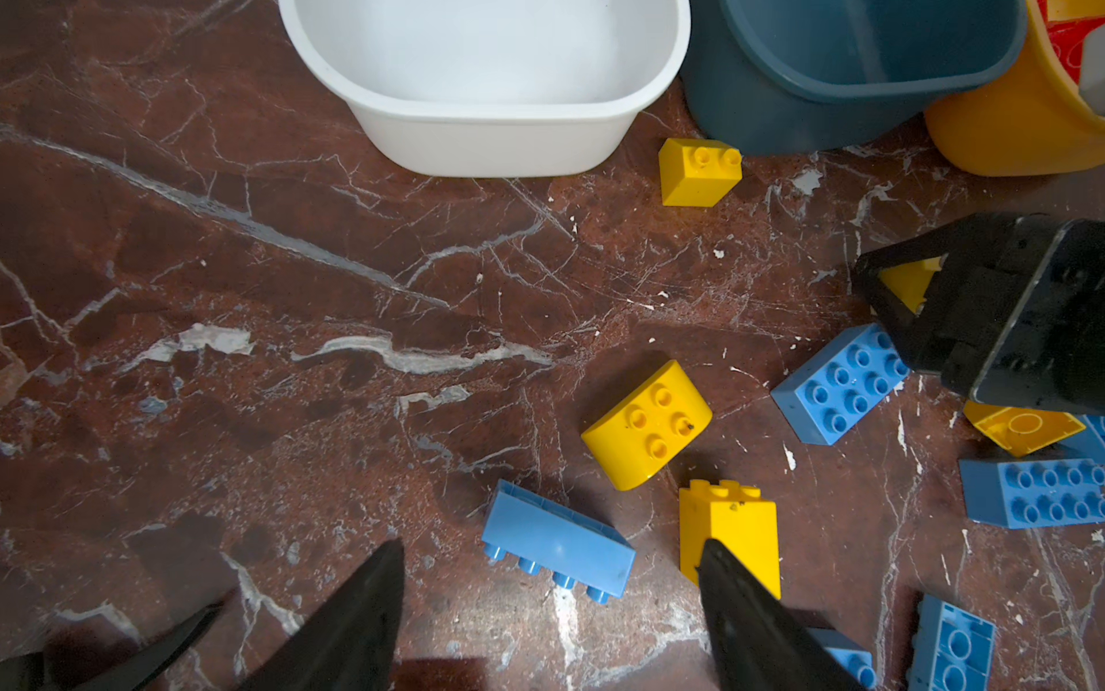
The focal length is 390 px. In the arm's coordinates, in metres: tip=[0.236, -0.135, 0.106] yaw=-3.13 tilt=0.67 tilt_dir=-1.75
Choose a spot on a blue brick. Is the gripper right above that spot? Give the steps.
Blue brick: pixel (560, 546)
Going straight down, the gripper lands at: (522, 507)
Offset right in the picture ≈ 0.016 m
Offset up in the picture ≈ -0.015 m
Picture right, in the arm's axes = (cos(yaw), sin(yaw)) = (cos(-3.13), sin(-3.13)) = (-1.000, -0.012)
Picture up, in the arm's axes = (-sin(yaw), cos(yaw)) = (0.012, -1.000)
Move = offset right × picture right + offset up × picture up = 0.016 × (-1.000, -0.012) + (-0.015) × (0.012, -1.000) = (-0.016, 0.015) m
New position = tip + move = (0.236, -0.135) + (-0.016, 0.015) = (0.220, -0.120) m
Distance to move = √((-0.016)² + 0.015²) = 0.022 m
Lined up (within 0.02 m)? 0.022 ≥ 0.02, so no
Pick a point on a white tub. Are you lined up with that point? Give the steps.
White tub: pixel (477, 119)
Going straight down, the gripper lands at: (522, 507)
Offset right in the picture ≈ -0.020 m
Offset up in the picture ≈ 0.139 m
Picture right, in the arm's axes = (cos(yaw), sin(yaw)) = (cos(-3.13), sin(-3.13)) = (-1.000, -0.012)
Picture up, in the arm's axes = (-sin(yaw), cos(yaw)) = (0.012, -1.000)
Move = offset right × picture right + offset up × picture up = -0.020 × (-1.000, -0.012) + 0.139 × (0.012, -1.000) = (0.022, -0.139) m
New position = tip + move = (0.236, -0.135) + (0.022, -0.139) = (0.258, -0.274) m
Distance to move = √(0.022² + (-0.139)²) = 0.141 m
Lined up (within 0.02 m)? 0.141 ≥ 0.02, so no
